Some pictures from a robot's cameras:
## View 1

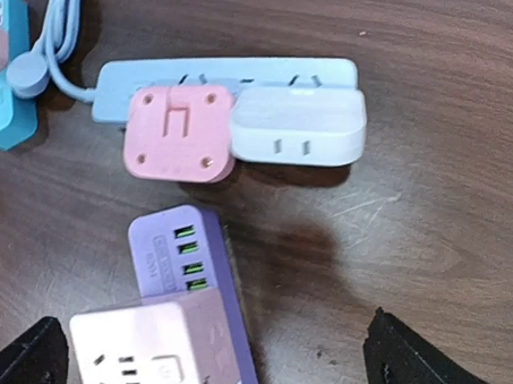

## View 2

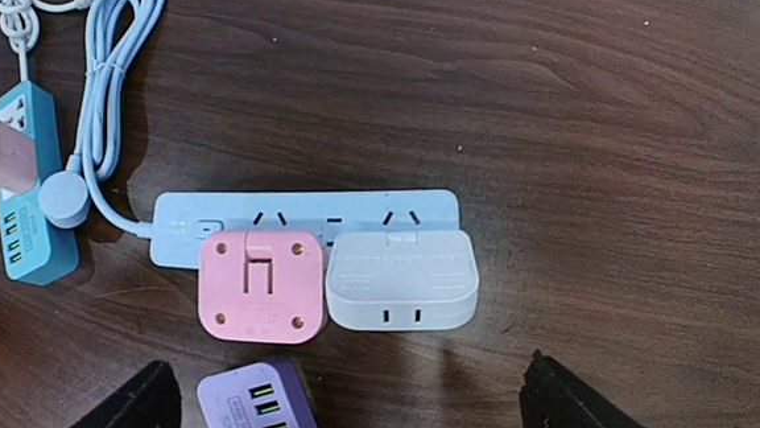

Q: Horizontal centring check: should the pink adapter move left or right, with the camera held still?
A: Right.
